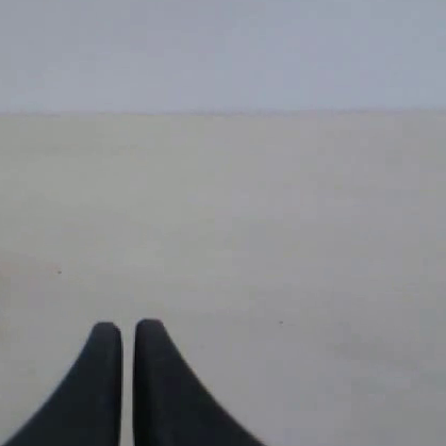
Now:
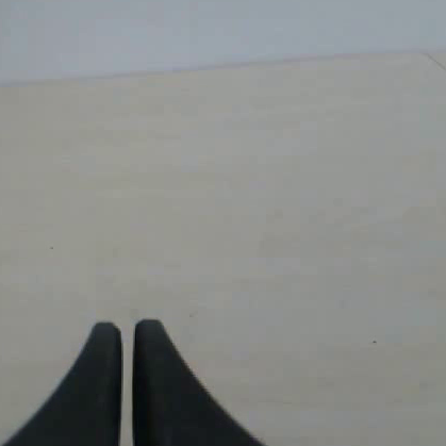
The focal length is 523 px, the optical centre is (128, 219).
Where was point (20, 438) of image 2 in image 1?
on the gripper
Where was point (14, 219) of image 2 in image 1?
[237, 278]
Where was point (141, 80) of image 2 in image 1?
[384, 126]
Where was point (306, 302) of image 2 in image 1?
out of view
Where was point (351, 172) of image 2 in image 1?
out of view
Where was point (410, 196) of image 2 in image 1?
out of view
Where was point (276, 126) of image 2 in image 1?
out of view
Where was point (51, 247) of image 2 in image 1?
[280, 320]
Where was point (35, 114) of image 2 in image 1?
[260, 156]
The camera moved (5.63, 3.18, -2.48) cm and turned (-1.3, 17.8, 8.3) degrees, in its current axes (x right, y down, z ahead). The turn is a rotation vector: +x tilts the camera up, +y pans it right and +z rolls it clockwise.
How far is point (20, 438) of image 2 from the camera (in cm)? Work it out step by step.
Match in image 1: it moves with the camera, so can't triangulate
Depth by eye ~ 7.2 cm
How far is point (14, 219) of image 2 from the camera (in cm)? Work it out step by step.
Match in image 1: (237, 278)
Lens distortion: small
Corrected for the turn = (237, 278) rotated by (1.3, -17.8, -8.3) degrees = (80, 261)
Shift in x = 80 - 14 = 66 px
Pixels from centre = 80 - 128 = -48 px
Depth = (focal length * move right - pixels from centre * move ahead) / shift = (523 * 5.63 - (-48) * (-2.48)) / 66 = (2944.49 - 119.04) / 66 = 2825.45 / 66 = 42.8 cm
